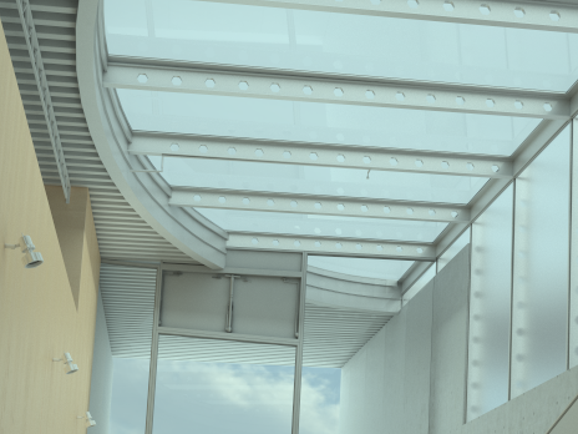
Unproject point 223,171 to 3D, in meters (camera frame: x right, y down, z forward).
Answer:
(-0.76, -0.49, 13.02)

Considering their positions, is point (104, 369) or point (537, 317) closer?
point (537, 317)

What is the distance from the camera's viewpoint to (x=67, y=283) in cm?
1037

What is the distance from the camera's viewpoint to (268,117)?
452 inches

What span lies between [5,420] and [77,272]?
17.1ft

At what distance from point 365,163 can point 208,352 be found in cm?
401

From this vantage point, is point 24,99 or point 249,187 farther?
point 249,187

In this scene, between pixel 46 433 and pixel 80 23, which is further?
pixel 46 433

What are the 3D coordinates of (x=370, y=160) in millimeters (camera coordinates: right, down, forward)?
(924, -607, 12262)

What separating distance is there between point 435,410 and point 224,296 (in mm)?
3353

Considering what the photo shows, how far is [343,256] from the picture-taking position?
15.4 meters

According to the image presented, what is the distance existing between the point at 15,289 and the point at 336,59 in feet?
14.3

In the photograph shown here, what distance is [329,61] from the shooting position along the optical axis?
1026 cm

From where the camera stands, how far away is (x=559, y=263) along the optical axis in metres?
10.5

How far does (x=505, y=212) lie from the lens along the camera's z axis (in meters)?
12.6

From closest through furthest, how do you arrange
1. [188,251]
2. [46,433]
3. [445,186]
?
[46,433] < [445,186] < [188,251]

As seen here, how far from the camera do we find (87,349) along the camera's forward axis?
1341cm

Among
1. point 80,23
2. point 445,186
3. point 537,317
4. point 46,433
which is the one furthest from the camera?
point 445,186

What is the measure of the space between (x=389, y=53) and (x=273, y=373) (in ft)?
19.7

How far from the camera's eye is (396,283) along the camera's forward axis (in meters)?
15.4

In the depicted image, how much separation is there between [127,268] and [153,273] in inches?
14.0

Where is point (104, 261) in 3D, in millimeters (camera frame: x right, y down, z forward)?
(-2507, 639, 14925)

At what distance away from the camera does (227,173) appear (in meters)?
13.1
